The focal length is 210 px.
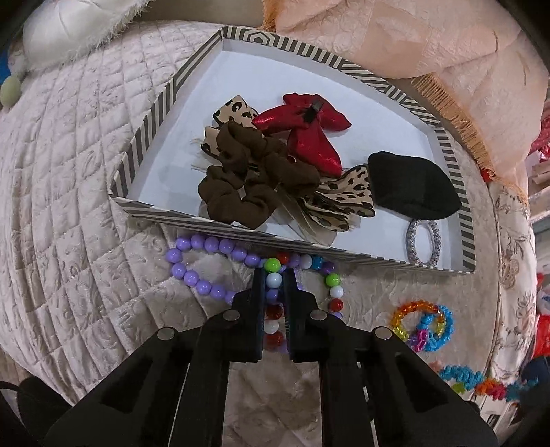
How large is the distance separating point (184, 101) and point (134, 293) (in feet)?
0.51

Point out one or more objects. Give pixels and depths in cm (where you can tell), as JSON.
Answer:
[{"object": "brown scrunchie", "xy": [248, 178], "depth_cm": 10.8}, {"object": "black pouch", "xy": [413, 189], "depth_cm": 16.2}, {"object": "striped tray", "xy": [193, 220], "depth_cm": 9.9}, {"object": "purple bead bracelet", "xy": [203, 264]}, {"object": "grey hair tie", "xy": [424, 242]}, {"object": "multicoloured bead bracelet", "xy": [275, 280]}]

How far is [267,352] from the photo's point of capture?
4.64 inches

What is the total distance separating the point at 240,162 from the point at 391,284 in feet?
0.51

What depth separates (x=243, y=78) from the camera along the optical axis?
0.18m

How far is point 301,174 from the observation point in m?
0.11

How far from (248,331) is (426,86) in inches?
17.37

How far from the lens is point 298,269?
0.454 feet

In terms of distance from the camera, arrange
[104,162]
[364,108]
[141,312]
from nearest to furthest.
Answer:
[141,312], [104,162], [364,108]

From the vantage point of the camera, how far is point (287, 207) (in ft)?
0.46

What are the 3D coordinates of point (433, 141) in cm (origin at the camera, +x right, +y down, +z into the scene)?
(24.6, -12.7, 23.5)

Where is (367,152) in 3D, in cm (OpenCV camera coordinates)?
(9.6, -7.4, 19.0)

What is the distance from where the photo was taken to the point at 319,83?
8.06 inches

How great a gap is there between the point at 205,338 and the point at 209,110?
0.17 m

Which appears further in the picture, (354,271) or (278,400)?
(354,271)

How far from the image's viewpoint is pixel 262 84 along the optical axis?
7.08 inches

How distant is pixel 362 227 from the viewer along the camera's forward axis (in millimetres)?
162

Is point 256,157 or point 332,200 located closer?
point 256,157
